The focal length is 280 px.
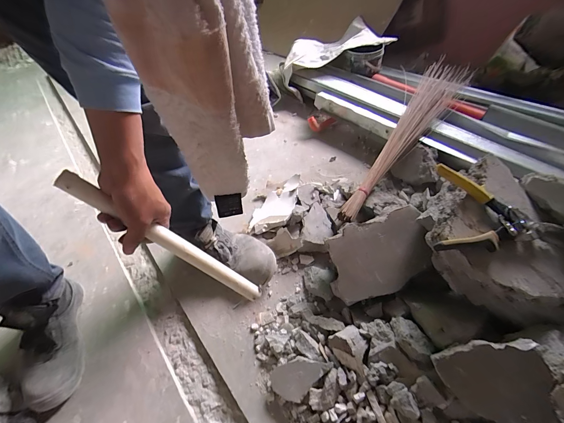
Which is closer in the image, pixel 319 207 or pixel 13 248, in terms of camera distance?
pixel 13 248

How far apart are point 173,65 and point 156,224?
0.29 meters

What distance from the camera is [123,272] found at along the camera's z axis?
76.3 cm

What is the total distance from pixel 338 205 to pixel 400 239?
9.63 inches

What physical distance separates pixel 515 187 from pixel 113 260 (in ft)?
3.23

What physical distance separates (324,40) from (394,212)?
1.38 m

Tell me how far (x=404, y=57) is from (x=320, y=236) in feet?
3.86

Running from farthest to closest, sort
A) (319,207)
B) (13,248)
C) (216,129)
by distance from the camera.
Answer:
(319,207) → (13,248) → (216,129)

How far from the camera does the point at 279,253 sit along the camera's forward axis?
747 mm

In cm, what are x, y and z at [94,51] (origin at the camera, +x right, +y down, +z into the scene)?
(-21.5, -18.3, 32.1)

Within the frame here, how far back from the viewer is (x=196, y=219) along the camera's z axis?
63.9 cm

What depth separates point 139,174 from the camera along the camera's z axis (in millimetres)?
361

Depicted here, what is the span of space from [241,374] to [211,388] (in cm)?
6.8

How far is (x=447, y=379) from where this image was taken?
43.2 centimetres

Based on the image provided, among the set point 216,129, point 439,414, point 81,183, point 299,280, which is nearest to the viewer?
point 216,129

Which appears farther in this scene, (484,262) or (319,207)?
(319,207)

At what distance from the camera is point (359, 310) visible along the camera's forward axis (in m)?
0.60

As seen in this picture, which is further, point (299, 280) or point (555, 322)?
point (299, 280)

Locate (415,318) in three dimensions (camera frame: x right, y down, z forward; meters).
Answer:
(0.258, 0.208, 0.541)

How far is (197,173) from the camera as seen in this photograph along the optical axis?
0.816 feet

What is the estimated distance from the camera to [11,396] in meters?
0.55

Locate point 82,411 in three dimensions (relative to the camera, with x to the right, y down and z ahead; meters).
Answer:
(-0.386, 0.386, 0.541)

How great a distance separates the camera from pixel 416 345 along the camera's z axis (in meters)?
0.49
